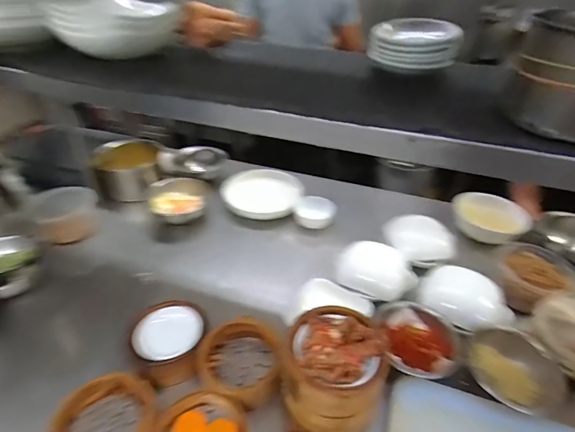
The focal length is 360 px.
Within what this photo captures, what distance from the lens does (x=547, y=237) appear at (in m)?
0.953

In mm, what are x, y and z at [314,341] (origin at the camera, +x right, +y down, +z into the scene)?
(37, 174, 500)

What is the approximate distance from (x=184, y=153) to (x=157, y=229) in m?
0.276

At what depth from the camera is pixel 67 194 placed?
0.957 meters

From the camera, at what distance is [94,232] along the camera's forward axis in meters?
0.991

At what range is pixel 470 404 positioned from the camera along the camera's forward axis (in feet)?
1.903

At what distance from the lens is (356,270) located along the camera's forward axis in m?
0.779

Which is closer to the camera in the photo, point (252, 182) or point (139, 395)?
point (139, 395)

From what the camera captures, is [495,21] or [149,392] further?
[495,21]

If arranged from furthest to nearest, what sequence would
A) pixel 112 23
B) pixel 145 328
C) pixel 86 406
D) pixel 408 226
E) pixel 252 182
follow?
pixel 252 182 → pixel 408 226 → pixel 145 328 → pixel 86 406 → pixel 112 23

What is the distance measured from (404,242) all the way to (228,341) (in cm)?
54.0

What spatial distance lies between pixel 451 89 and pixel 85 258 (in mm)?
958

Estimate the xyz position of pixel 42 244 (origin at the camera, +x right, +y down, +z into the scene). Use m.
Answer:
(-0.634, 0.074, 0.932)

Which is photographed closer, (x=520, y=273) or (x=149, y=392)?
(x=149, y=392)

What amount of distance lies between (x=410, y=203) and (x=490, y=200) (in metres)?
0.217

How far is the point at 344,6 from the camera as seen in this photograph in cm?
156.1

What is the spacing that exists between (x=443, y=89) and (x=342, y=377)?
0.411 metres

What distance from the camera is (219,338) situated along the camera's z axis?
65.9cm

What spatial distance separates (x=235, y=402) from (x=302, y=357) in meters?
0.169

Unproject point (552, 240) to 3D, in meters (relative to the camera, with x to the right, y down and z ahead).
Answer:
(0.698, 0.065, 0.946)

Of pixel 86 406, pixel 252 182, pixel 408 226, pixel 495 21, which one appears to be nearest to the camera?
pixel 86 406

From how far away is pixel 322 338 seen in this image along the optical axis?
1.621ft

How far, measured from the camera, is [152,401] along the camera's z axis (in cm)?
58.6
